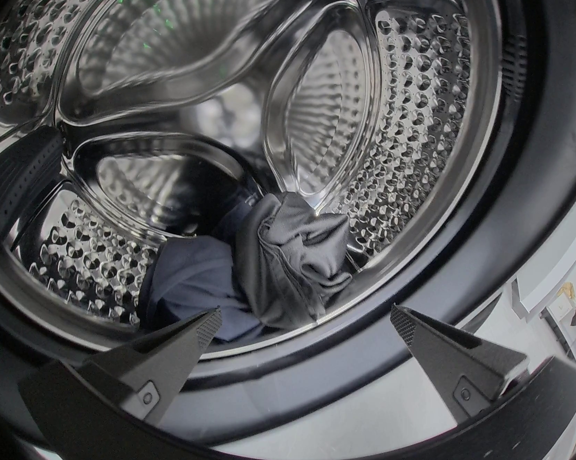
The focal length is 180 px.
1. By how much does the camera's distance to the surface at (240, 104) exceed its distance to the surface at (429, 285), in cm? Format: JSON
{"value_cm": 6.5}
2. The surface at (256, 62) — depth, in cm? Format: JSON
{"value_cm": 16.3}
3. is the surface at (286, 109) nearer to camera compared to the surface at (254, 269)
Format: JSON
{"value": false}
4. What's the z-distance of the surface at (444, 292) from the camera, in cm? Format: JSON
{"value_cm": 11.9}
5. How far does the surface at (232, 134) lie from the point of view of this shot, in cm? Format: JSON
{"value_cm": 22.5}
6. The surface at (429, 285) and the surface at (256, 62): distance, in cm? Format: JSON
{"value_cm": 30.7}
